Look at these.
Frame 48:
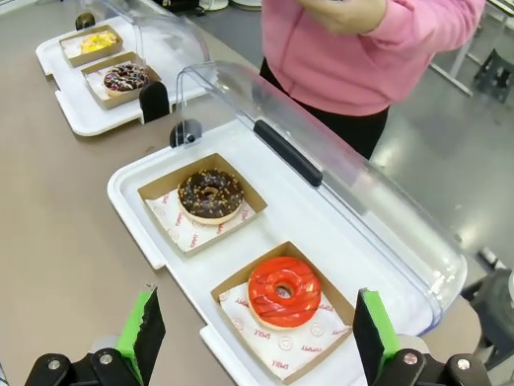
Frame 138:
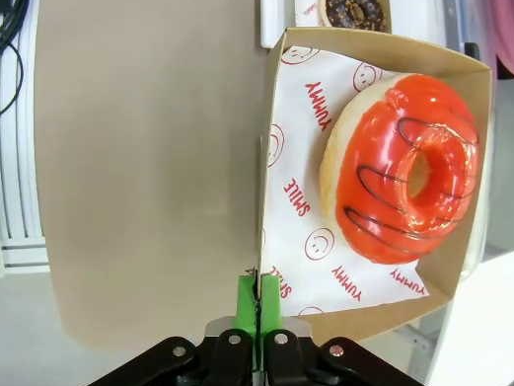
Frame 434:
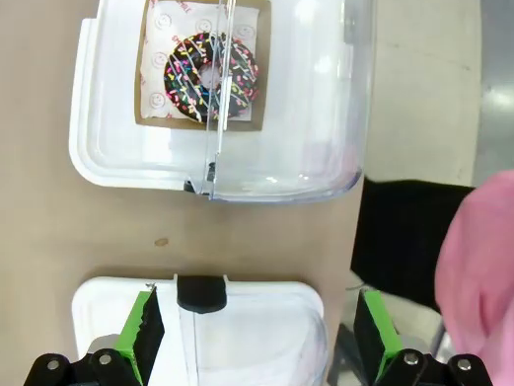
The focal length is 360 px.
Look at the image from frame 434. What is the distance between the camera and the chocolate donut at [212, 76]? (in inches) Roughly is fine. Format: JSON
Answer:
{"value_in": 13}
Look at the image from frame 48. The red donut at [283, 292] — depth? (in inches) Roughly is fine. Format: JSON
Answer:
{"value_in": 18}
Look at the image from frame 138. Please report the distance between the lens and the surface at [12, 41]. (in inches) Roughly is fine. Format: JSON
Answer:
{"value_in": 16}
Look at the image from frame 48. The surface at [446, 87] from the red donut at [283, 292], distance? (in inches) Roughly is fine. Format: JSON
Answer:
{"value_in": 120}
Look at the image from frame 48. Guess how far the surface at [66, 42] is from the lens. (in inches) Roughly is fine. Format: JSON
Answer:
{"value_in": 31}
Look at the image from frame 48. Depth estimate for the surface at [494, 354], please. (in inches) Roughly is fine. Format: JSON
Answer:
{"value_in": 41}
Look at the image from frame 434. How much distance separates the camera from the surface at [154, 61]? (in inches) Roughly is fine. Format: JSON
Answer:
{"value_in": 14}
